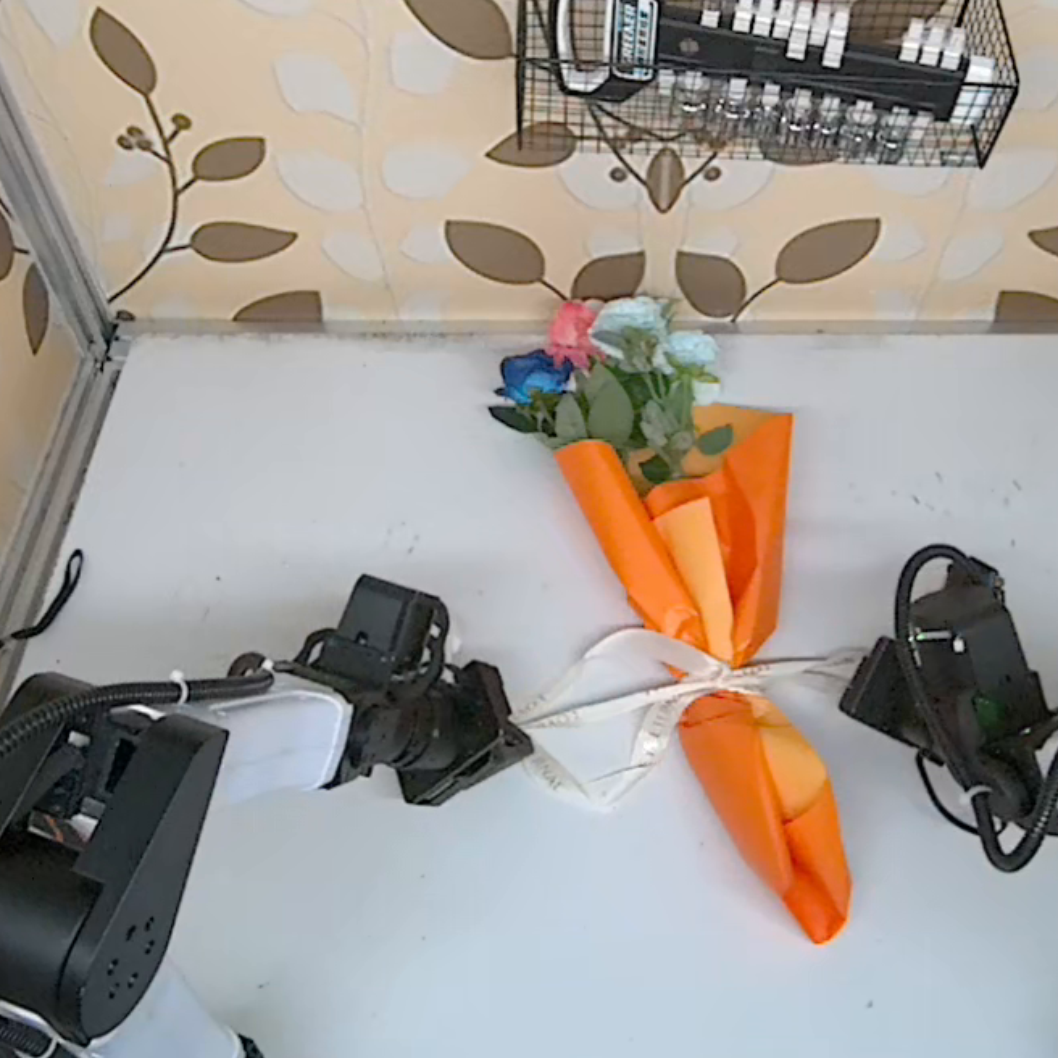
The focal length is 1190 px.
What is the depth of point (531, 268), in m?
1.209
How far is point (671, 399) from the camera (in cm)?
114.7
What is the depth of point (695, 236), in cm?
118.7
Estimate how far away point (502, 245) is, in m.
1.189
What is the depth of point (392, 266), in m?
1.211
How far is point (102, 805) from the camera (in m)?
0.526
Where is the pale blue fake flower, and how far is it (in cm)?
(653, 371), 116.1 cm
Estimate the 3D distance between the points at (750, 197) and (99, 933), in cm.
88.2
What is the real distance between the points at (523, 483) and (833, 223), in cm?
40.4
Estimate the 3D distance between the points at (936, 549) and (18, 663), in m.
0.754
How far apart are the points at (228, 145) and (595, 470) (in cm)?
46.4
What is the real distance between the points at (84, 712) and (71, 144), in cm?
74.6
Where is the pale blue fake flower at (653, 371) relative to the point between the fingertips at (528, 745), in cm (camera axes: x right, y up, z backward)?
11.2, 31.0, -22.3
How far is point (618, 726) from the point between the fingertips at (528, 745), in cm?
7.3
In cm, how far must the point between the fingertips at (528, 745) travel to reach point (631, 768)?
8.3
